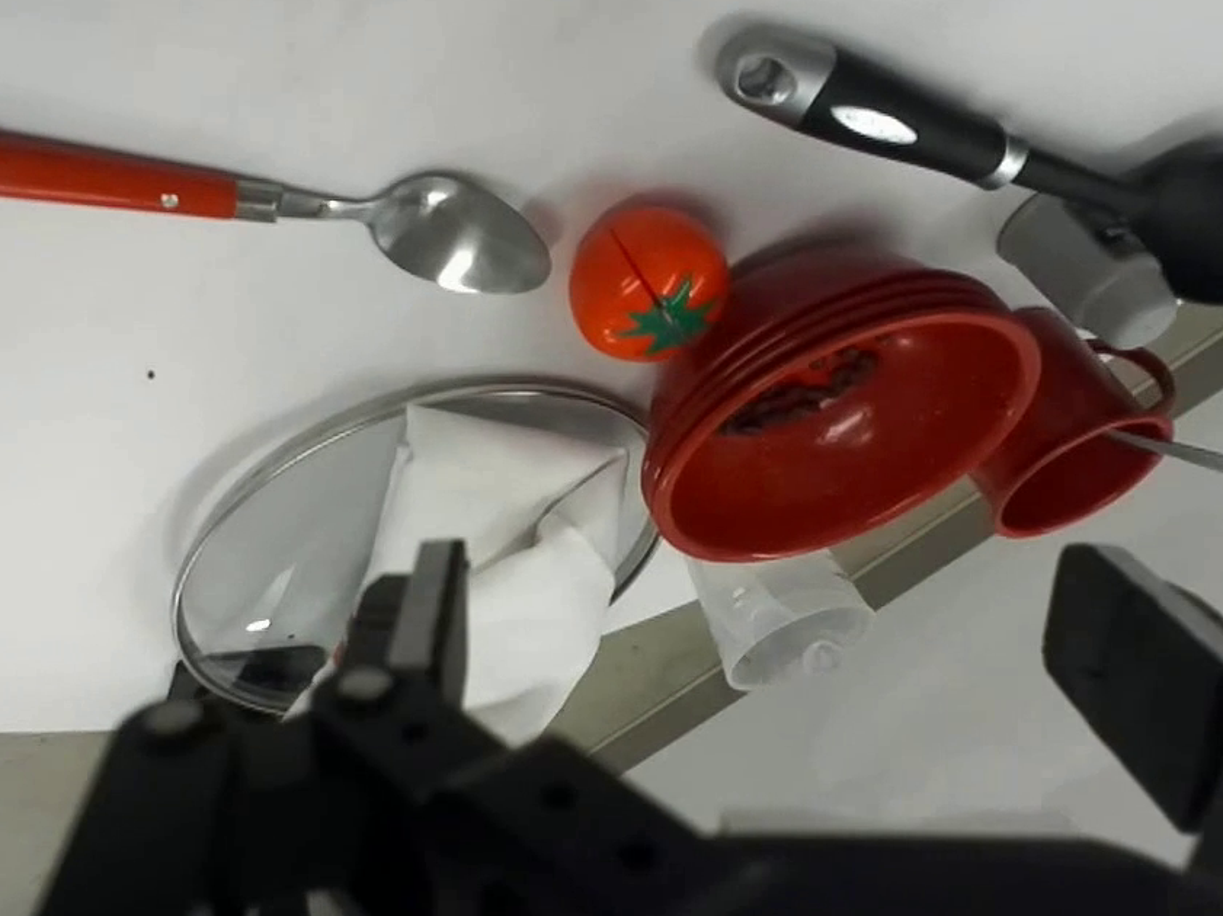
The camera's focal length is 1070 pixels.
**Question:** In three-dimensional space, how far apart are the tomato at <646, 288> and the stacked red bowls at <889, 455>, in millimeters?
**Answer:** 176 mm.

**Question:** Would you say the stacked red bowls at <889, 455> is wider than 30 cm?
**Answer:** No.

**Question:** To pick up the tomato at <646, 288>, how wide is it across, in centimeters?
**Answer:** 5.6 cm.

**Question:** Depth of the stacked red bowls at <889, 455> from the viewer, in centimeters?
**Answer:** 48.4 cm.

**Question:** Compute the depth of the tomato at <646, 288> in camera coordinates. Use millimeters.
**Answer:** 370 mm.

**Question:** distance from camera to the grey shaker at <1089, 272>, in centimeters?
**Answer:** 43.2 cm.

